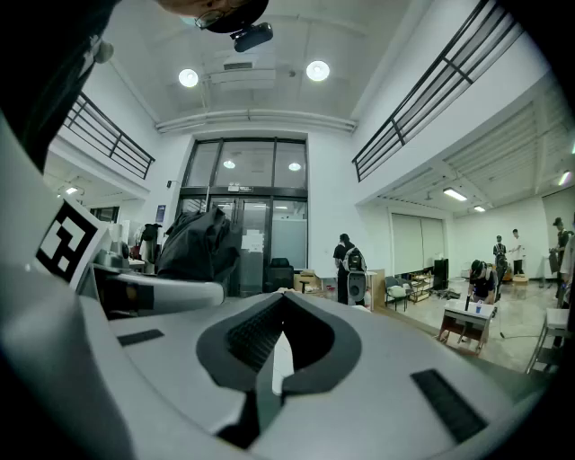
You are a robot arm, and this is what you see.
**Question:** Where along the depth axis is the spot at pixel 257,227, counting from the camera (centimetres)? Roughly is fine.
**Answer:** roughly 316 centimetres

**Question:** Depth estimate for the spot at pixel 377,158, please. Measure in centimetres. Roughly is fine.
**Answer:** roughly 240 centimetres

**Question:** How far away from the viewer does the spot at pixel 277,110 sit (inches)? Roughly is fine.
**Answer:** roughly 116 inches

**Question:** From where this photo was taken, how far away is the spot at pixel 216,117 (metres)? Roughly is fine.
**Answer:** roughly 2.93 metres

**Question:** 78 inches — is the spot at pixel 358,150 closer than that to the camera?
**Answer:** no

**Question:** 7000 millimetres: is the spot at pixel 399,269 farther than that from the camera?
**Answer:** no

